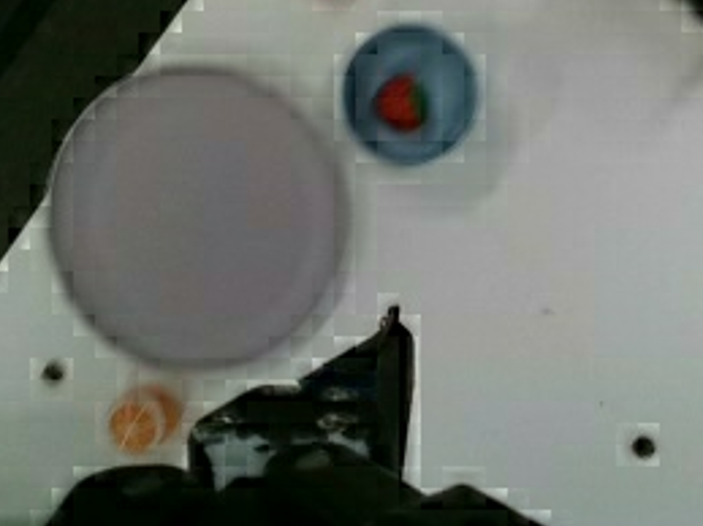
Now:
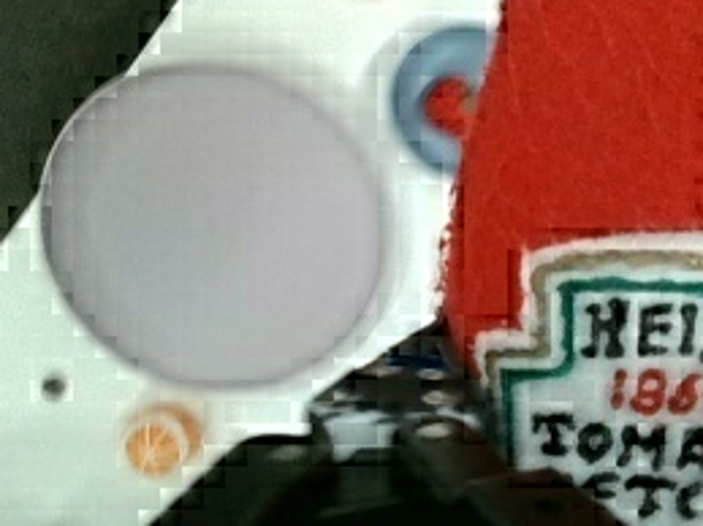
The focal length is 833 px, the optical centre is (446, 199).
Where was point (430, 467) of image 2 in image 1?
on the gripper
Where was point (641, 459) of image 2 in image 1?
out of view
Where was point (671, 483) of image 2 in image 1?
out of view
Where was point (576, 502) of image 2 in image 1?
on the gripper
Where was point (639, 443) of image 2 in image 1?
out of view
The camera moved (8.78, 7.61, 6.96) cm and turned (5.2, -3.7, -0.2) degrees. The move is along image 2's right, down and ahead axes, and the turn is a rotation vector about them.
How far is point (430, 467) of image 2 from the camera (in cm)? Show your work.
Same point in image 1: it moves with the camera, so can't triangulate
Depth ≈ 10.0 cm
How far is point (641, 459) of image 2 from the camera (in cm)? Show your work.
Same point in image 1: out of view, so can't triangulate
Depth ≈ 14.3 cm
